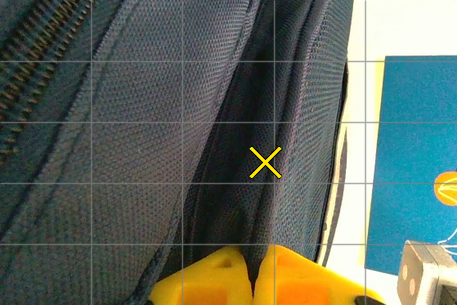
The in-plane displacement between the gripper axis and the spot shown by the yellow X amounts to 0.1 in to the right and 1.2 in up.
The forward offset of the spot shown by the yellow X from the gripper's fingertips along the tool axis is 0.3 in.
